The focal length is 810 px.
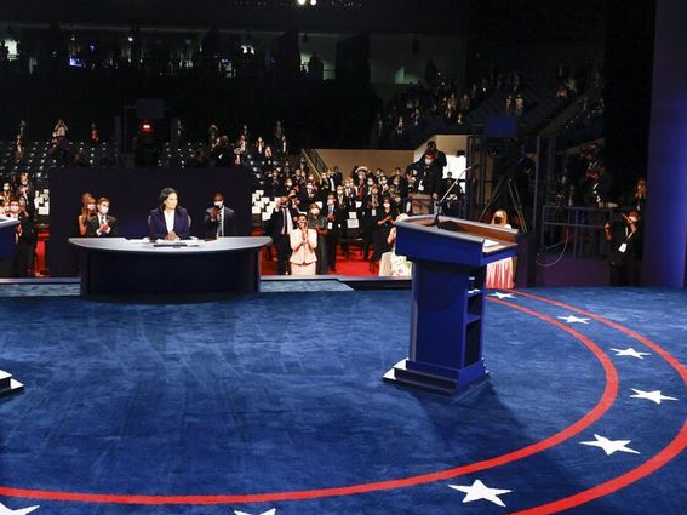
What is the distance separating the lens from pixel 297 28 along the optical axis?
27.5 meters

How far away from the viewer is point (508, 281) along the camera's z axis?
11.2m

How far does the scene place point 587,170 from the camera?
55.1 feet

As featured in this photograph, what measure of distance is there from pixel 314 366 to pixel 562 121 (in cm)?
1605

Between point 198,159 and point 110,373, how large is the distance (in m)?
12.1

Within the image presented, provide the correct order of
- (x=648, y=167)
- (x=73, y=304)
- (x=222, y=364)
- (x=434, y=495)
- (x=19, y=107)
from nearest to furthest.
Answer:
(x=434, y=495) < (x=222, y=364) < (x=73, y=304) < (x=648, y=167) < (x=19, y=107)

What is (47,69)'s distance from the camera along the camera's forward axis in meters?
23.8

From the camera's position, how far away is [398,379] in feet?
20.6

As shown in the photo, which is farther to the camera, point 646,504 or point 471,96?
point 471,96

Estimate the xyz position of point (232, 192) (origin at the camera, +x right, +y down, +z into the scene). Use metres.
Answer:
(-1.70, -1.00, 12.19)

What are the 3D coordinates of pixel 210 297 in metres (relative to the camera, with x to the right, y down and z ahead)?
(-1.55, 0.47, 9.35)

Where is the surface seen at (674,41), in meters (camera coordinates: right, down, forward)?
(4.29, -2.83, 11.06)

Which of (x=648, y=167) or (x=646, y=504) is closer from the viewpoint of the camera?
(x=646, y=504)

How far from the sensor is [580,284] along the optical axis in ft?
37.7

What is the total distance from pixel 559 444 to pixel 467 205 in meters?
6.89

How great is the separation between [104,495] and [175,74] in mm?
21880

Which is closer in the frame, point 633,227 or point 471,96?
point 633,227

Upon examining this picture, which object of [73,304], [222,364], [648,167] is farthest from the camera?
[648,167]

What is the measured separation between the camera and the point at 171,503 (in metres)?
4.09

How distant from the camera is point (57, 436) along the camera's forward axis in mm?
4906

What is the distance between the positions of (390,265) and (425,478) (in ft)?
23.3

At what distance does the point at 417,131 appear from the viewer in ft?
78.2

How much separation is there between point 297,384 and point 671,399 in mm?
2722
